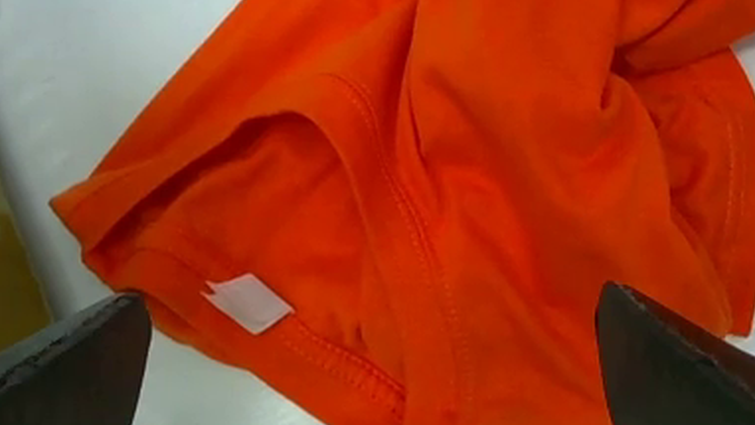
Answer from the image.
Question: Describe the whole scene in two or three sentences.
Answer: A crumpled bright orange-red garment with a small white tag lies on a pale surface, its folds filling most of the view. Two dark gripper fingers reach in from the lower left and lower right corners. Part of a yellowish-brown object shows at the left edge.

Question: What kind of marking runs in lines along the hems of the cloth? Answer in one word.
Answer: Stitching

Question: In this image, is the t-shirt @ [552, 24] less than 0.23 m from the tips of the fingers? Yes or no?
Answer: yes

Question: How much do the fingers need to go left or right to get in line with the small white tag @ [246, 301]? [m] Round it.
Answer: left by 0.05

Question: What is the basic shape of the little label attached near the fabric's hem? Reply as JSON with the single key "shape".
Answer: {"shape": "rectangle"}

